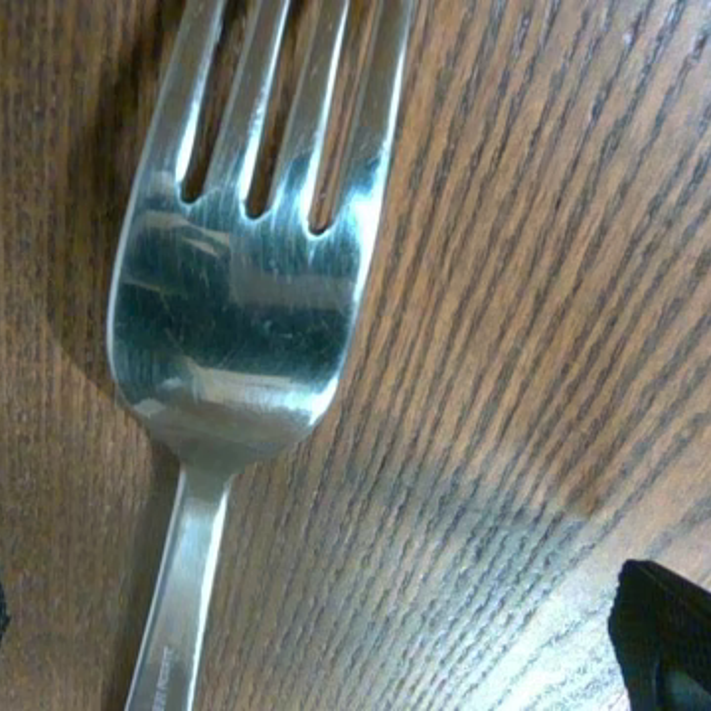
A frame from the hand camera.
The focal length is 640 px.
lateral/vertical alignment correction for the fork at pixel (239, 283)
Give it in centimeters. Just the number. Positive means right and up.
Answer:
[-0.8, 4.5]
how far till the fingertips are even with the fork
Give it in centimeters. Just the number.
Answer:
0.7
